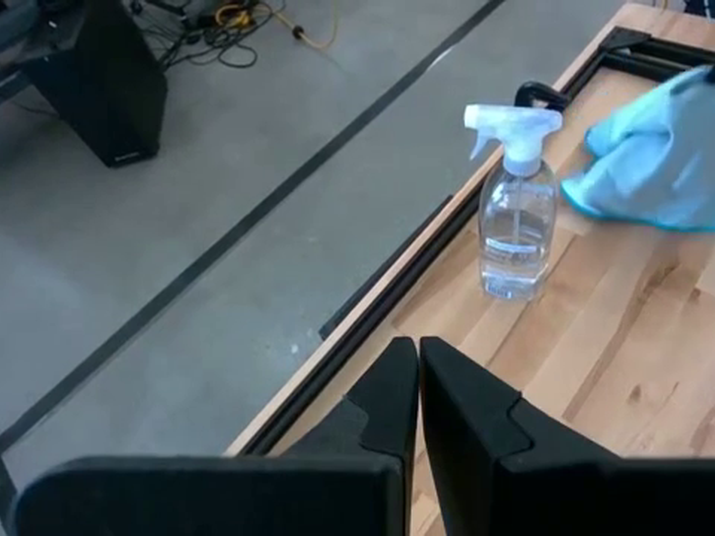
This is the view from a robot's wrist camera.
Prompt: Which is farther from the spot the photo was taken from, the surface at <709, 224> or the surface at <444, 57>?
Response: surface at <444, 57>

Prompt: Which is farther from the spot the photo was taken from, the surface at <621, 29> or the surface at <511, 97>?
Response: surface at <511, 97>

Prompt: Which is farther from the spot the photo was taken from, the surface at <51, 218> or the surface at <508, 425>?
Response: surface at <51, 218>

Prompt: What depth would a depth sensor at the camera report for the surface at <57, 243>? [feet] Leave out the unit.
Response: 7.0

Prompt: How distant is the surface at <444, 57> from the surface at <508, 425>? [feet] Leave out the unit.
Response: 8.2

